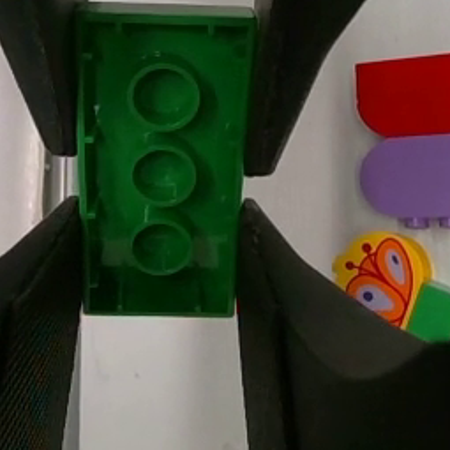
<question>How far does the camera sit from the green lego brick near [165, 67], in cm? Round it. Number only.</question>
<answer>13</answer>
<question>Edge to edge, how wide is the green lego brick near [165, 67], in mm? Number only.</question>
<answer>31</answer>
